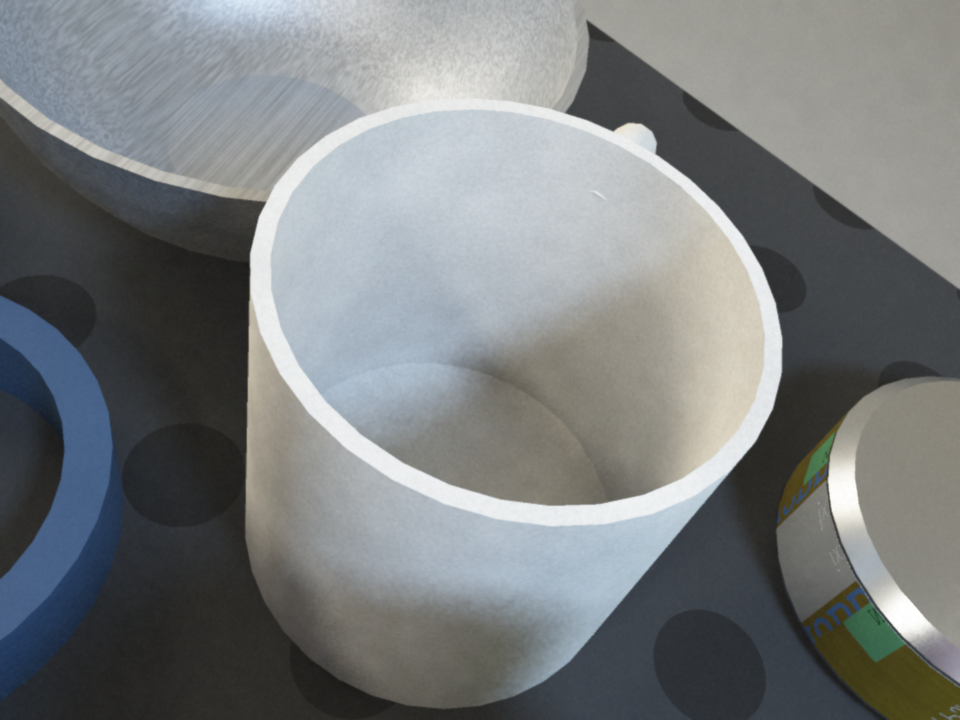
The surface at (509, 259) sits 8 in from the camera.
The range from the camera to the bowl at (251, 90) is 12 in.
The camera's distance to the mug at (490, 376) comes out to 10 in.
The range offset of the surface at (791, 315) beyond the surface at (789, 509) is 2 in.
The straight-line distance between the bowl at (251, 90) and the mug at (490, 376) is 5 in.
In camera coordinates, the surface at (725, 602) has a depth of 9 in.
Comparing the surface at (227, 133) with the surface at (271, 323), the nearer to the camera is the surface at (271, 323).
